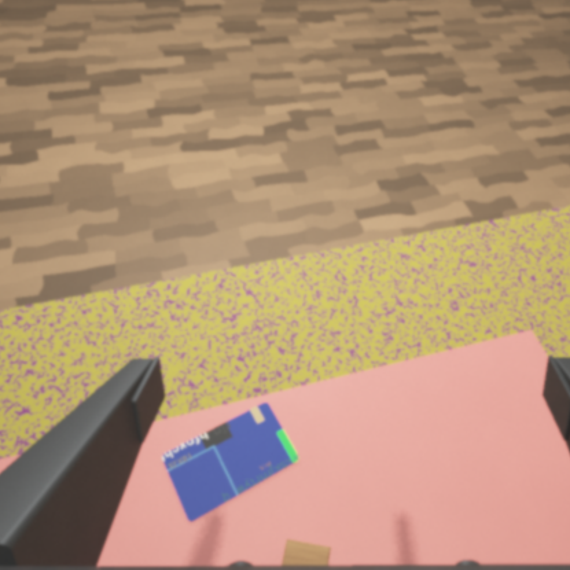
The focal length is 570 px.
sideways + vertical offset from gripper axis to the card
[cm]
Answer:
9.2 to the left, 21.5 down
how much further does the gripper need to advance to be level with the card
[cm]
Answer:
19.0
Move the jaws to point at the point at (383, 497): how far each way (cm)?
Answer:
2.2 to the right, 23.6 down
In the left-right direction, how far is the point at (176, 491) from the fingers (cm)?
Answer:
12.4 to the left
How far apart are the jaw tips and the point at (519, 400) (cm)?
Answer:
36.1
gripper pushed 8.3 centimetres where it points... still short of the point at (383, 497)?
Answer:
yes
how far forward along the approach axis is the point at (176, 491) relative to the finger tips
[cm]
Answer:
16.8
